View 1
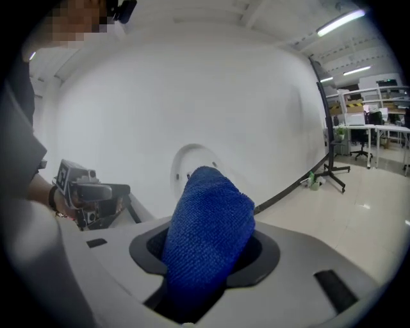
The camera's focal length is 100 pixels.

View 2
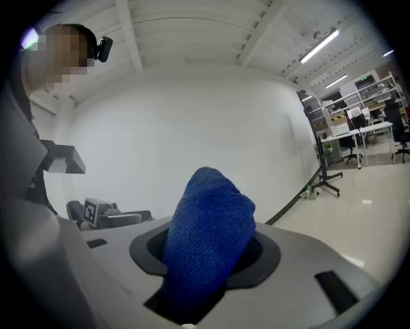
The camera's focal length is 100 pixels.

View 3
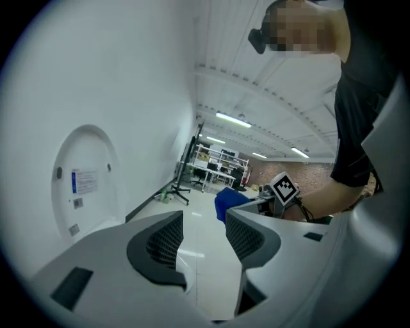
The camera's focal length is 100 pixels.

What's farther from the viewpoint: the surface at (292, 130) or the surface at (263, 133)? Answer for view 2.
The surface at (292, 130) lies farther out.

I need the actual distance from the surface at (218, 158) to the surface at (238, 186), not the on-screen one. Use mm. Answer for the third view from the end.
roughly 487 mm

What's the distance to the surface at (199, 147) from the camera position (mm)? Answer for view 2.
The depth is 1004 mm.

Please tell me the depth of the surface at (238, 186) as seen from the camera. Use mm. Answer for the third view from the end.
992 mm from the camera.

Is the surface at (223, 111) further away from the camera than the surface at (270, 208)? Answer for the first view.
No.

